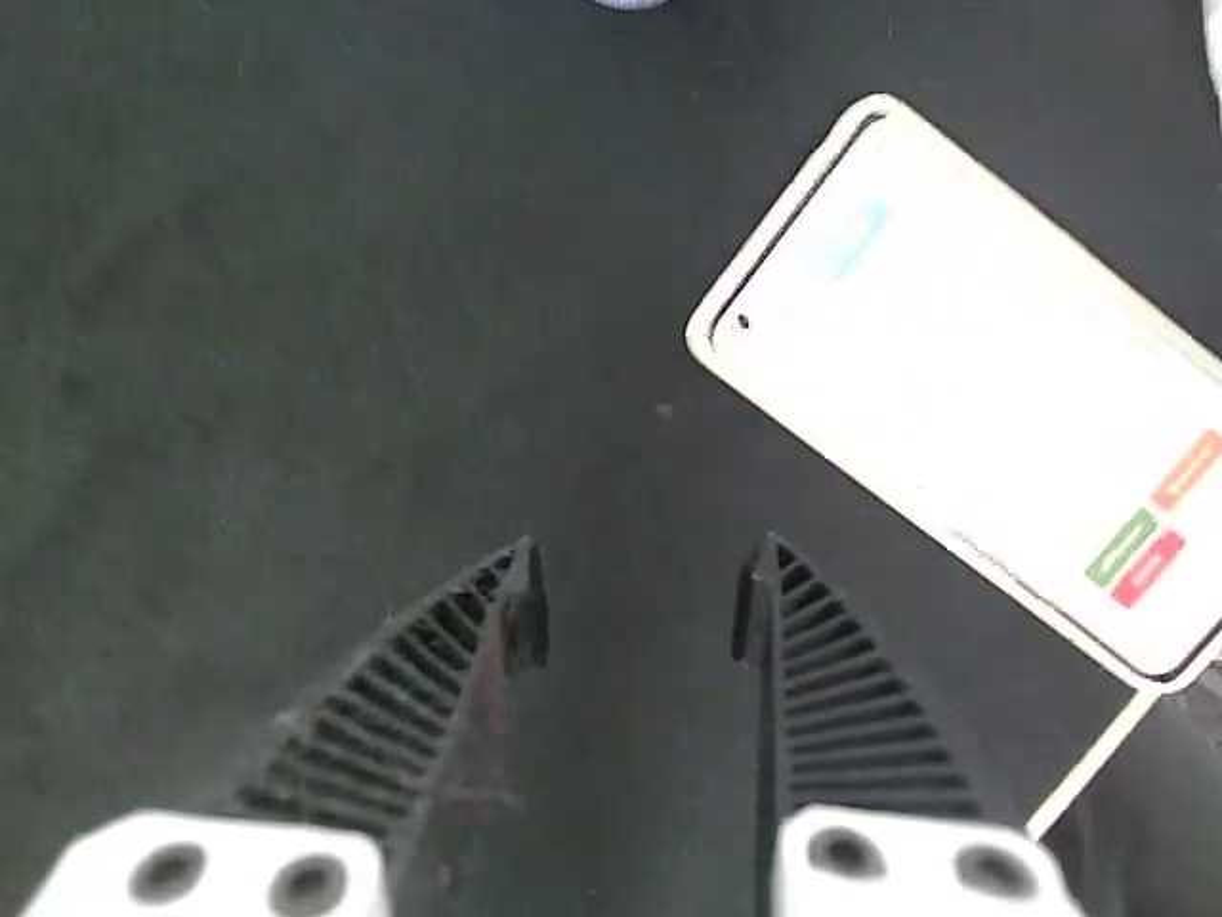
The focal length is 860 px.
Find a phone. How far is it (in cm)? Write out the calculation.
Pixel: (984, 383)
Opposite edges: (921, 526), (1114, 275)
Size in the image = √((1114 − 921)² + (526 − 275)²) = 317 px
Physical size ≈ 8.0 cm
Distance from the camera = focal length × physical size / size in the image = 860 × 8.0 / 317 = 21.7 cm
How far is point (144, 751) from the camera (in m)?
0.245
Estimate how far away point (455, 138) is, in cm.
21.9
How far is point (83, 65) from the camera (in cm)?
21.8
